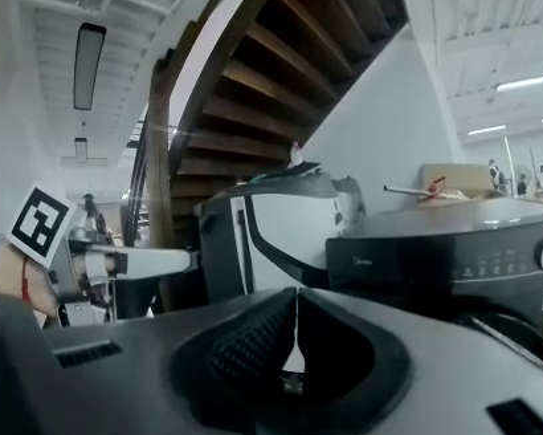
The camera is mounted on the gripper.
depth from camera for the spot at pixel (231, 224)
0.88 metres
So how far away from us is the spot at pixel (233, 109) in this picture?
1.36 metres
Of the two, the spot at pixel (164, 273) and the spot at pixel (330, 62), which one is farther back?
the spot at pixel (330, 62)
